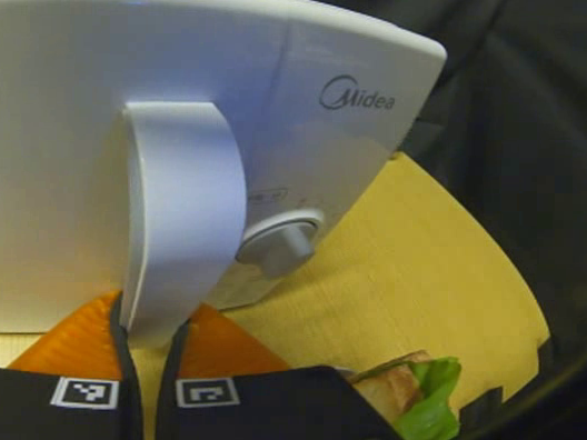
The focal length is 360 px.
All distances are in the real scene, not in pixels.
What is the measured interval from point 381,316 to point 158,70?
0.296 metres

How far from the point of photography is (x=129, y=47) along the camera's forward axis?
64 mm

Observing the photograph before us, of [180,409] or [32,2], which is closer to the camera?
[32,2]

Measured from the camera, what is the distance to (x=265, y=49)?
83 mm

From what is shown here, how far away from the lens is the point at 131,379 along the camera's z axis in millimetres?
85

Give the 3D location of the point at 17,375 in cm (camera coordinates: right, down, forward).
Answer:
(-6.3, 5.0, 6.3)

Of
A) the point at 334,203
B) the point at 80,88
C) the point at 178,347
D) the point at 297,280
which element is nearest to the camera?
the point at 80,88

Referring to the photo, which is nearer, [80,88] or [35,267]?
[80,88]

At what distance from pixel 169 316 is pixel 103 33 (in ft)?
0.315

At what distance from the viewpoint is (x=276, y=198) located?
14.0 centimetres

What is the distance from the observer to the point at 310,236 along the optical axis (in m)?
0.167

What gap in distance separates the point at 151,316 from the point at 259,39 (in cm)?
9.8

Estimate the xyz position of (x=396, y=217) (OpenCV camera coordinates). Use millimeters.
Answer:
(129, 0, 428)

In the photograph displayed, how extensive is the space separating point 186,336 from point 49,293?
0.073 m

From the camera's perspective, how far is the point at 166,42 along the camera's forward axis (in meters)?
0.068

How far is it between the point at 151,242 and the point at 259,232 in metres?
0.074

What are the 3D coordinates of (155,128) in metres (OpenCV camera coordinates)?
(-0.032, -0.025, 0.076)

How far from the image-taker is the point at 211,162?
0.267 ft

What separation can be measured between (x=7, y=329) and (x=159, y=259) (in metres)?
0.161

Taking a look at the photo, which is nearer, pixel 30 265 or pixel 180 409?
pixel 180 409

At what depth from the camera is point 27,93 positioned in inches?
2.34

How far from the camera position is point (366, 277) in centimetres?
33.5

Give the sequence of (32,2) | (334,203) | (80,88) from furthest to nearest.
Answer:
(334,203), (80,88), (32,2)
